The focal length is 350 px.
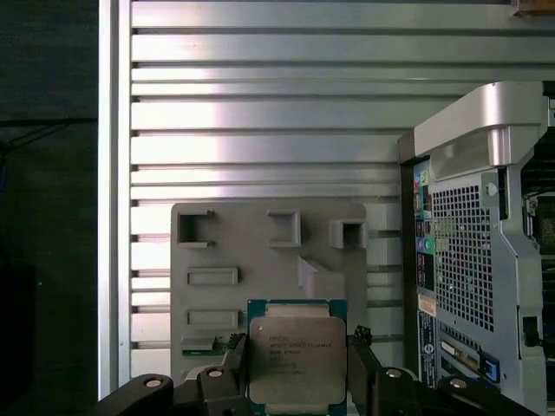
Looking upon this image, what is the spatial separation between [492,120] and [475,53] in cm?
23.5

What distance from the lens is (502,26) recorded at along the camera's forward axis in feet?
1.343

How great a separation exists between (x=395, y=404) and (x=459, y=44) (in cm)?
44.3

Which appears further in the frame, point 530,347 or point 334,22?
point 334,22

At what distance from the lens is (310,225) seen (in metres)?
0.385

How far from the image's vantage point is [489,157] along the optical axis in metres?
0.242

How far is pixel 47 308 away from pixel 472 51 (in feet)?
4.608

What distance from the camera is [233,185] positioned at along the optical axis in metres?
0.391

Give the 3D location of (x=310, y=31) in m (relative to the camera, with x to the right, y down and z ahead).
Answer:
(0.039, -0.212, 0.400)

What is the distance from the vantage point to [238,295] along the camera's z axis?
1.242 feet

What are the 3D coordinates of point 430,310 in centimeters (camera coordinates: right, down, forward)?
(15.6, 9.9, 34.5)

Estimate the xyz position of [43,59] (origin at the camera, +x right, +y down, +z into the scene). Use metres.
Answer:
(-0.842, -0.556, 1.229)

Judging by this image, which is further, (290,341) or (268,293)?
(268,293)

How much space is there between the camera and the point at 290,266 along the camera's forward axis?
0.382 meters

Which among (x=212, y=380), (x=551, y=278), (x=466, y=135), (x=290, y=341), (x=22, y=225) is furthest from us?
(x=22, y=225)

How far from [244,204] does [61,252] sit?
1.102 metres

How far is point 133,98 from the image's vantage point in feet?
1.293

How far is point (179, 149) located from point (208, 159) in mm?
36

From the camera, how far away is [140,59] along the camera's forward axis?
0.393 meters

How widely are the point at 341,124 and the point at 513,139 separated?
19.4 centimetres

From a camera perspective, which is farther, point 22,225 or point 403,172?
point 22,225

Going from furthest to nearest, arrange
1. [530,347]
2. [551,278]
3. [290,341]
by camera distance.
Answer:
1. [551,278]
2. [530,347]
3. [290,341]

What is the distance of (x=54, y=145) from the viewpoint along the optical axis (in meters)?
1.220
